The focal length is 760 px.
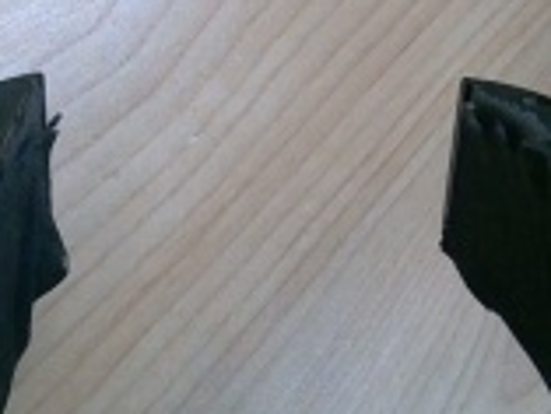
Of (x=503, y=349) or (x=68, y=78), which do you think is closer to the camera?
(x=68, y=78)

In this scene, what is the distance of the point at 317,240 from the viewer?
0.175m

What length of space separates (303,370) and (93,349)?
1.82 inches

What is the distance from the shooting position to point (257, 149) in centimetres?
17.2

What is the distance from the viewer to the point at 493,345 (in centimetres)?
19.4

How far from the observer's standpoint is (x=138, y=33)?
6.43 inches

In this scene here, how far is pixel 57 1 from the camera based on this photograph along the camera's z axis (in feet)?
0.509

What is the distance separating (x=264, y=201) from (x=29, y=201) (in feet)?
0.277

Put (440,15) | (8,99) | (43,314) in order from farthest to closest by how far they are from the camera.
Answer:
(440,15), (43,314), (8,99)

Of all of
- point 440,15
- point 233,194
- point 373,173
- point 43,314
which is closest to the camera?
point 43,314

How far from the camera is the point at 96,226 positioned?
0.150 metres

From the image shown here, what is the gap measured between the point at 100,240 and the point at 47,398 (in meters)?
0.031

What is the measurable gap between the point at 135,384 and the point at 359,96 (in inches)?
3.48

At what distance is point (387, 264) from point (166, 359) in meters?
0.059

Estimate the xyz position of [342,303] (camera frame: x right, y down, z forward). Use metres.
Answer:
(0.014, 0.021, 0.175)

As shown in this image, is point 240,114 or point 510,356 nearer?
point 240,114

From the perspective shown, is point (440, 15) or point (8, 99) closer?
point (8, 99)

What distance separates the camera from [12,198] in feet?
0.270

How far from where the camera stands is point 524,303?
90 millimetres

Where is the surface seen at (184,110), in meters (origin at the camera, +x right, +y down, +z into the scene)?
(-0.020, -0.021, 0.165)

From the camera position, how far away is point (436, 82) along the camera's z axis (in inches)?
8.04

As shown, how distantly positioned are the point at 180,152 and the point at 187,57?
2.3 centimetres

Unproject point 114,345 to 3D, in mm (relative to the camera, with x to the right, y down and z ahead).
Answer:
(-31, 26, 147)
